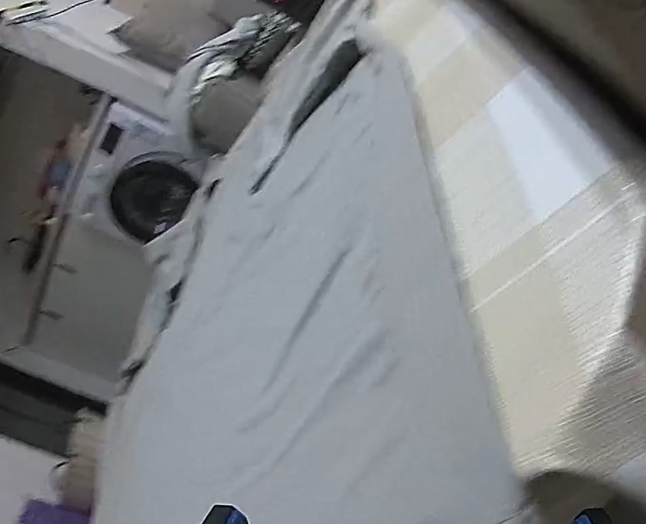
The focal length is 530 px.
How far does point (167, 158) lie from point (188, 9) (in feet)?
2.681

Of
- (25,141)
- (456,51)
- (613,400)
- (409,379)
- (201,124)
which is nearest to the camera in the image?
(613,400)

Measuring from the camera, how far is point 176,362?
0.437 metres

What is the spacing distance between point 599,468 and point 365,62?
0.318m

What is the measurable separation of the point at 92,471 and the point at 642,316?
203.6cm

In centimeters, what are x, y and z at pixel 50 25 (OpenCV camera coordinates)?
(-117.6, -106.9, 187.8)

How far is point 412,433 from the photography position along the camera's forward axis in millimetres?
137

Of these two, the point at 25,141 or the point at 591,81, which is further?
the point at 25,141

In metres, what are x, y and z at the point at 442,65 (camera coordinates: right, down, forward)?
(0.054, -0.098, 0.240)

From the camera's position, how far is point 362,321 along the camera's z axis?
186mm

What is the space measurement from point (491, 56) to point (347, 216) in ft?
0.314

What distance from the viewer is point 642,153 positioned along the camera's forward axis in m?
0.115

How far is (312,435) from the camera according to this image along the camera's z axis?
0.184 meters

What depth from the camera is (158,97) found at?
6.763ft

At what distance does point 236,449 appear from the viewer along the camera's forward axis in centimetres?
24.0

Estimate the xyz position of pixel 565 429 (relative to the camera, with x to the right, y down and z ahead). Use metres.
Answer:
(0.050, 0.033, 0.096)

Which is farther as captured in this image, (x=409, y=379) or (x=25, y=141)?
(x=25, y=141)

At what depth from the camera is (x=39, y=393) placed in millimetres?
2965

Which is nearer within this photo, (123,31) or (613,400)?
(613,400)

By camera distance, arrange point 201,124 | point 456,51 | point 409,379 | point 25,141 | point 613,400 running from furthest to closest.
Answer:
point 25,141
point 201,124
point 456,51
point 409,379
point 613,400

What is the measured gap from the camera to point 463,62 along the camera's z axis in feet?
0.729

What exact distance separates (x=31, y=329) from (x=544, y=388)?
3481 millimetres

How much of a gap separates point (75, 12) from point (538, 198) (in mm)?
2543
